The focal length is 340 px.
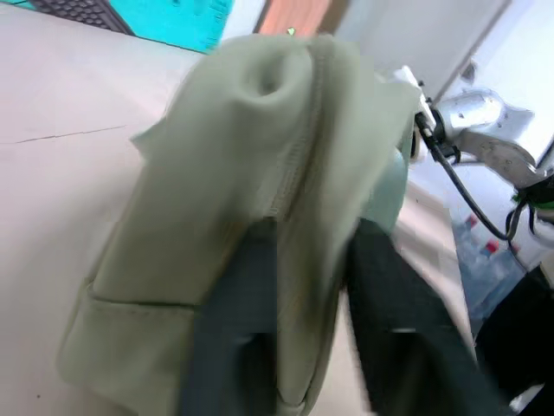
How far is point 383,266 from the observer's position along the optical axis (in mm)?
69

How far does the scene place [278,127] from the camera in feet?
0.292

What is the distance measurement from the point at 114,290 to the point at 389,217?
89mm

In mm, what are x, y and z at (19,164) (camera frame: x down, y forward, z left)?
(-31, 234, 180)

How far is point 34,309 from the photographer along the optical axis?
161 millimetres

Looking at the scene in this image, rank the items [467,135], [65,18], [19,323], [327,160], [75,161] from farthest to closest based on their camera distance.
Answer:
1. [65,18]
2. [467,135]
3. [75,161]
4. [19,323]
5. [327,160]

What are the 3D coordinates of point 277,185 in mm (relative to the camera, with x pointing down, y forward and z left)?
(-6, 95, 0)

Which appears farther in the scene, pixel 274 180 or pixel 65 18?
pixel 65 18

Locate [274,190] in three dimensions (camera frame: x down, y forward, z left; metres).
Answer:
(-0.005, 0.096, 0.001)

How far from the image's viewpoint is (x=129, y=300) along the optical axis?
0.091 metres

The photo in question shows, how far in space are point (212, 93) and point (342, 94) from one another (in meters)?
0.035

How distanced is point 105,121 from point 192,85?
29.1cm

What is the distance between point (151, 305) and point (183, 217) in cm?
2.6

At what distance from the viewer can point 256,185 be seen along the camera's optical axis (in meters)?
0.094

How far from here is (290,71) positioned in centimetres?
9.2

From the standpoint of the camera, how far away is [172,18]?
658 millimetres

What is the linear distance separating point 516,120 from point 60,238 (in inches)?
16.63

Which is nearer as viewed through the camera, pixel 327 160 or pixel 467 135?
pixel 327 160

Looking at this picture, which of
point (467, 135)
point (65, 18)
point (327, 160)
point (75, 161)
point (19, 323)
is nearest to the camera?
point (327, 160)

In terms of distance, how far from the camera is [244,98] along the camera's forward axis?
0.085 m

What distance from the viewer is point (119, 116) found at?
1.159 feet

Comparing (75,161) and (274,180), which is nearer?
(274,180)

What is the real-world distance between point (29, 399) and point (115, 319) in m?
0.072
